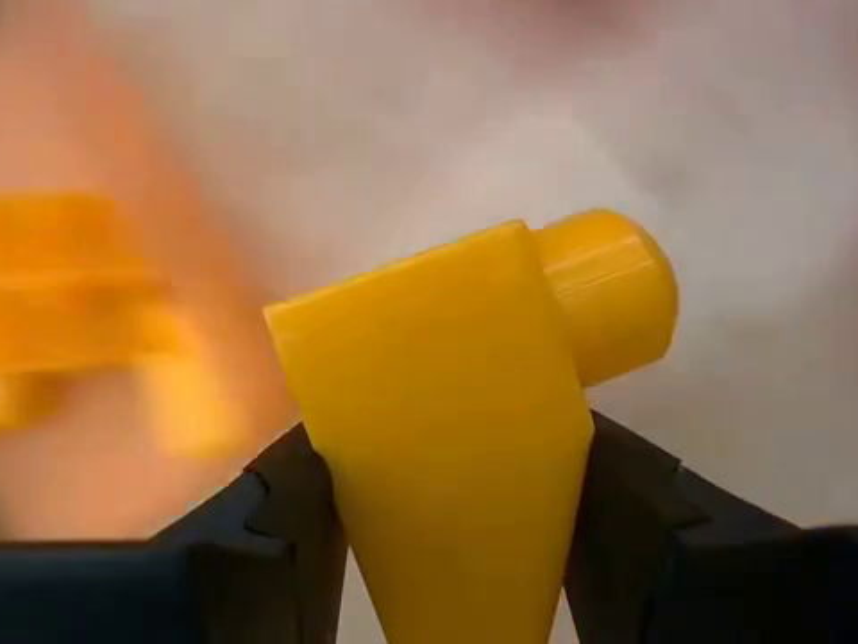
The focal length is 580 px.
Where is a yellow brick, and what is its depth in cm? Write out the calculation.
Pixel: (471, 383)
Edge pixels: (449, 244), (564, 565)
Span in the image = √((564 - 449)² + (565 - 244)²) = 341 px
Actual span ≈ 4.8 cm
Depth = focal length × actual span / span in the image = 580 × 4.8 / 341 = 8.2 cm
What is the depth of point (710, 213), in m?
0.18
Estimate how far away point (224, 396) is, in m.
0.17
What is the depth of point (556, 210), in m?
0.19
